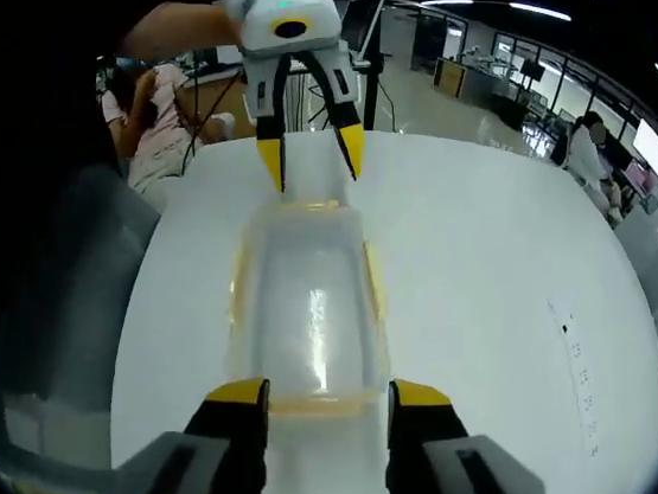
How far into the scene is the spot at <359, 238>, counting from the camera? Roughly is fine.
approximately 12in
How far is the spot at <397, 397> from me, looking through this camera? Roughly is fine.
approximately 3in
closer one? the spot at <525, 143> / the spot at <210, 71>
the spot at <210, 71>
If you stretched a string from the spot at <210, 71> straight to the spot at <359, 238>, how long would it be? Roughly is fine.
approximately 70in
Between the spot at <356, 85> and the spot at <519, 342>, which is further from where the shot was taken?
the spot at <519, 342>
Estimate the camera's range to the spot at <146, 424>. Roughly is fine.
approximately 6in
